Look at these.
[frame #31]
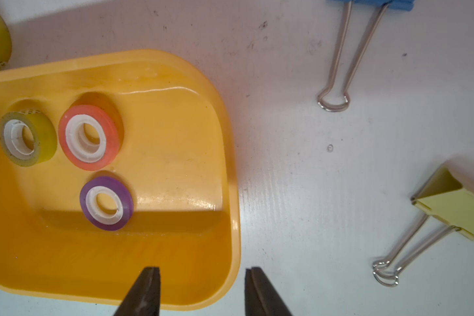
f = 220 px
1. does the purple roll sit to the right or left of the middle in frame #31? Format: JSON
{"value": "left"}
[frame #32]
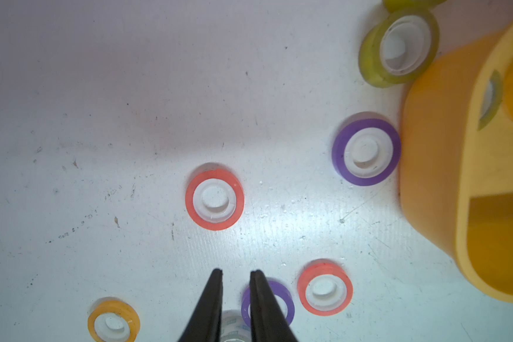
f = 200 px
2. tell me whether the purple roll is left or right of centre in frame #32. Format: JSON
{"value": "right"}
